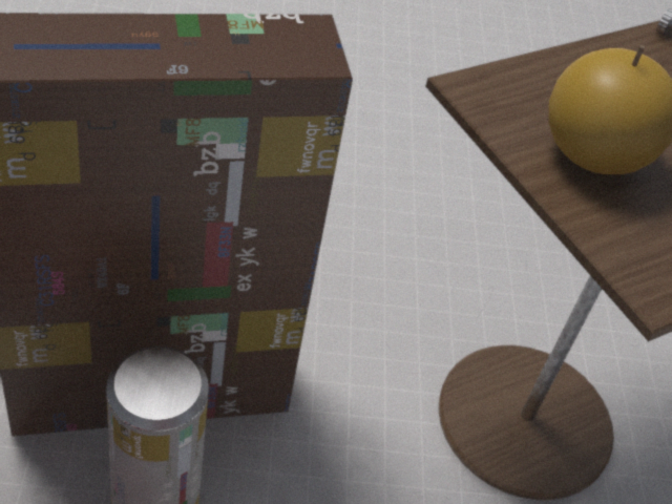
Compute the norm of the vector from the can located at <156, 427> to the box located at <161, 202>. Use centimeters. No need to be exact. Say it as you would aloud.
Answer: Twelve centimetres.
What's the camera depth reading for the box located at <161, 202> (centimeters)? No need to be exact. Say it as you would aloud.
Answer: Fifty-one centimetres.
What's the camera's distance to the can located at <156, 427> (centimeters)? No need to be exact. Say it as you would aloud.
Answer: Fifty-one centimetres.
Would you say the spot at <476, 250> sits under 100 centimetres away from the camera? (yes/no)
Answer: Yes.
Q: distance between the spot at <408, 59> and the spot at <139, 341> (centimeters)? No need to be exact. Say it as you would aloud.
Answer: Forty-nine centimetres.
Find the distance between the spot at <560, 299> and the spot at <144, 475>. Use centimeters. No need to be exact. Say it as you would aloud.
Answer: Thirty-eight centimetres.
